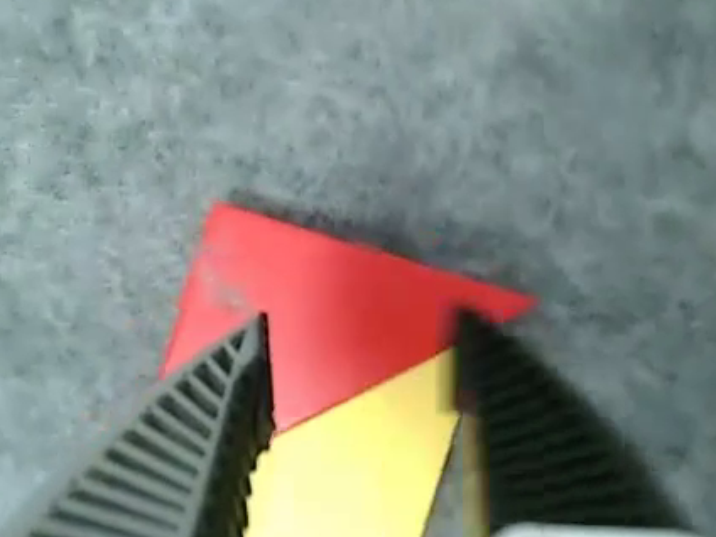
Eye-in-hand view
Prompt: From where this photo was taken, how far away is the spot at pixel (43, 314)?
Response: 18.2 centimetres

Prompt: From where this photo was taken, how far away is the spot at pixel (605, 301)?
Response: 16.4 centimetres

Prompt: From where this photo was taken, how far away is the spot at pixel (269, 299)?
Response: 17.0 centimetres

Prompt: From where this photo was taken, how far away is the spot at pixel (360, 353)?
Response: 16.6 centimetres

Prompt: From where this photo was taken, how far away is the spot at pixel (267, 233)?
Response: 17.1 centimetres

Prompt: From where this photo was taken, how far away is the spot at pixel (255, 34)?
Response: 17.5 centimetres

